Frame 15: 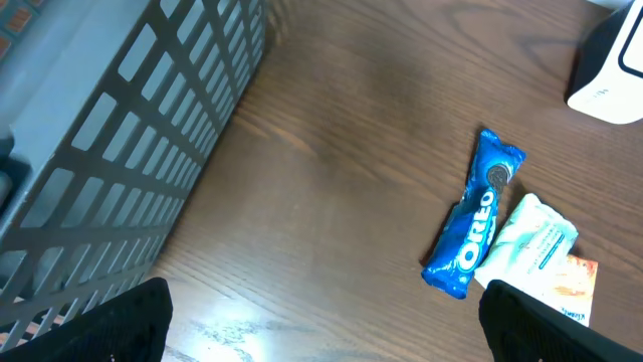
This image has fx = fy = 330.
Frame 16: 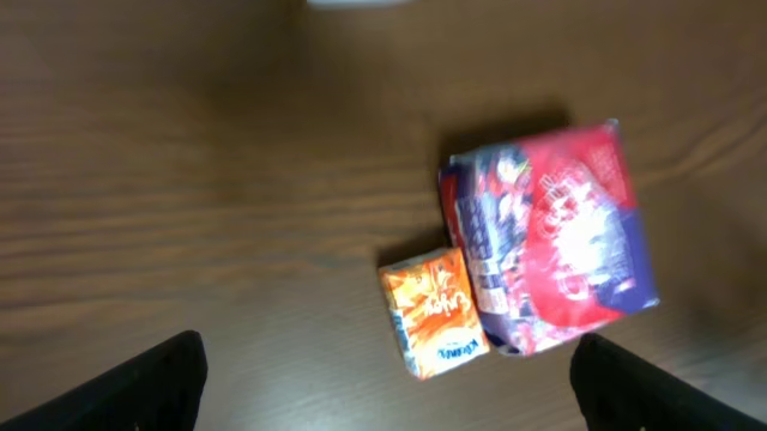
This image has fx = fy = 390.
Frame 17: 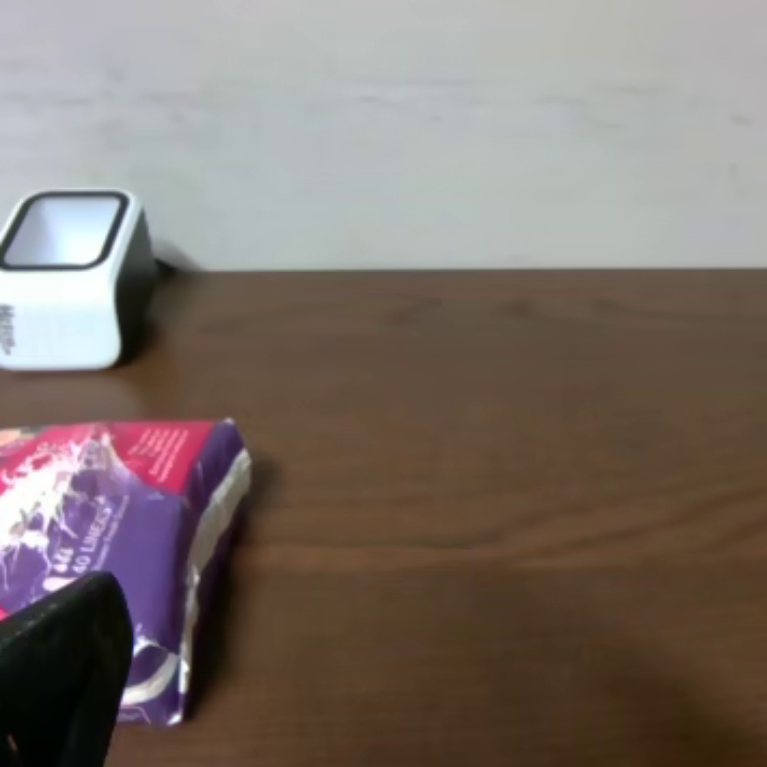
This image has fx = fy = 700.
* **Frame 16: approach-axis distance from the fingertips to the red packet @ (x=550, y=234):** 13.5cm
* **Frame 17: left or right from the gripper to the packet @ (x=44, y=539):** left
